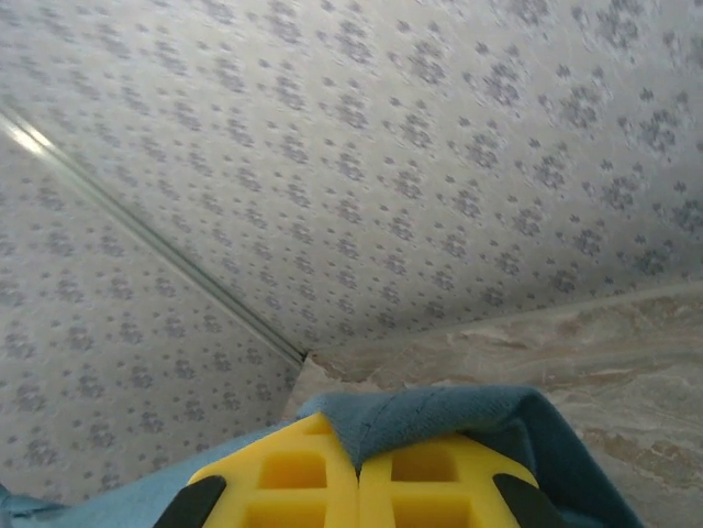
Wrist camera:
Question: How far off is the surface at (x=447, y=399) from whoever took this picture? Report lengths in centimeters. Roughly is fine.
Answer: 8 cm

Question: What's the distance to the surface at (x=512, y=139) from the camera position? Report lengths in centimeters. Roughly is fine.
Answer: 51 cm

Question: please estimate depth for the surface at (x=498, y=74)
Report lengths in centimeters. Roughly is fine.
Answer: 46 cm

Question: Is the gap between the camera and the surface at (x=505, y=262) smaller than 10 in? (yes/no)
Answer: no

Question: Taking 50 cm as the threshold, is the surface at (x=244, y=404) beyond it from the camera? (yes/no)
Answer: yes

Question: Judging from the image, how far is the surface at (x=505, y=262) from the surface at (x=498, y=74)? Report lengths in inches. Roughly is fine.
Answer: 12 in

